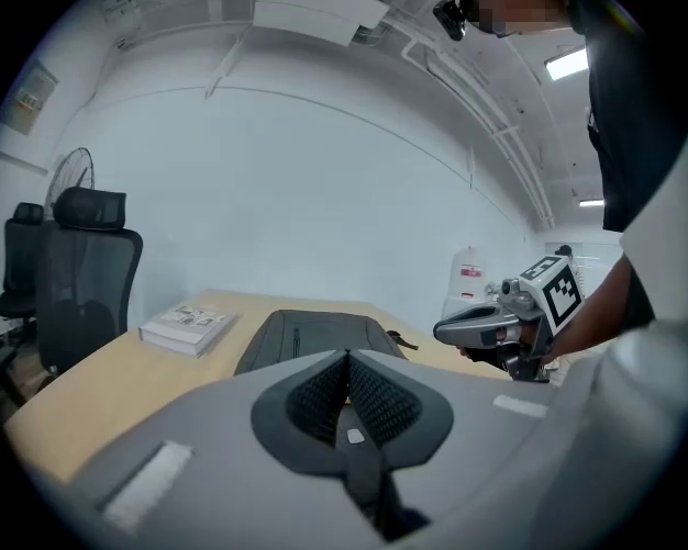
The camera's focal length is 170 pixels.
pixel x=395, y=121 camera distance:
0.990 m
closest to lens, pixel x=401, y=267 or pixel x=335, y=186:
Pixel x=335, y=186
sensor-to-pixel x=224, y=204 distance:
0.730 m
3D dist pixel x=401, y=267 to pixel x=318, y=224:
0.667 m
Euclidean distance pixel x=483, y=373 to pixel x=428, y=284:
1.028 m
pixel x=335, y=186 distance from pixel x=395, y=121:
0.825 m
